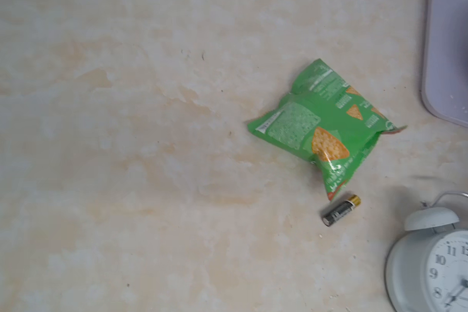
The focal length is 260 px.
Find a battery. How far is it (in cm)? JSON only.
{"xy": [346, 205], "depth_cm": 29.9}
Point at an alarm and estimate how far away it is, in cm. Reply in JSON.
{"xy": [457, 292], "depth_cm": 25.3}
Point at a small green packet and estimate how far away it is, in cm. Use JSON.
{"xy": [323, 124], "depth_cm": 27.4}
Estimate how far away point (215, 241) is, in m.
0.286
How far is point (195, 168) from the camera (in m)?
0.303
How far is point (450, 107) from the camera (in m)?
0.354
